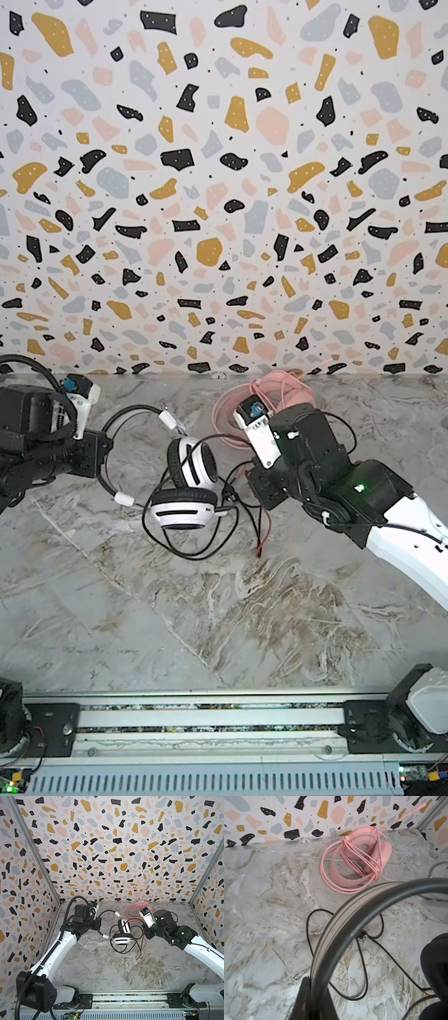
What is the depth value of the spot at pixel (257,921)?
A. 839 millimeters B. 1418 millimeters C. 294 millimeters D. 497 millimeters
C. 294 millimeters

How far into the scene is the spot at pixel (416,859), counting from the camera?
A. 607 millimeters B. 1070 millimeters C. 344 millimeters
A. 607 millimeters

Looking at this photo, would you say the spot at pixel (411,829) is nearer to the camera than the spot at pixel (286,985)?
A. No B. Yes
A. No

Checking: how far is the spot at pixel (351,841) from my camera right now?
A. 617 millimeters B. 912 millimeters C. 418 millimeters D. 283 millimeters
C. 418 millimeters

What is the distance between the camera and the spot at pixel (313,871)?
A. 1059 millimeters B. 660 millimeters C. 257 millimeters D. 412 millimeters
D. 412 millimeters

